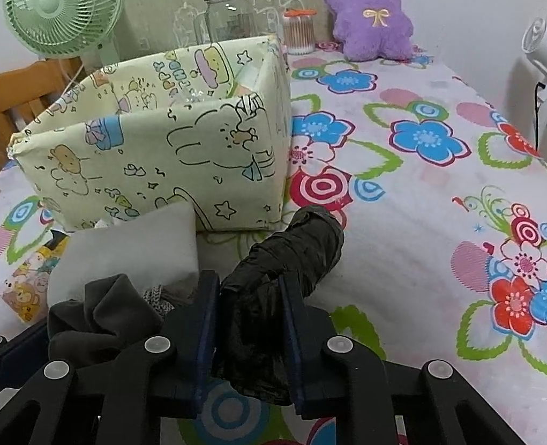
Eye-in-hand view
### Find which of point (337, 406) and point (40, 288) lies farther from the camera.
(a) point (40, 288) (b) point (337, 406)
(a)

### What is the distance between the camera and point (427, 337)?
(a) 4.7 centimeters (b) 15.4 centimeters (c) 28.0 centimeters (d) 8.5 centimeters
(b)

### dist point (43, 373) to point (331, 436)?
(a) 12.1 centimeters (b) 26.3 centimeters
(a)

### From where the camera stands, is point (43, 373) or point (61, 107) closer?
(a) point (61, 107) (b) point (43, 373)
(b)

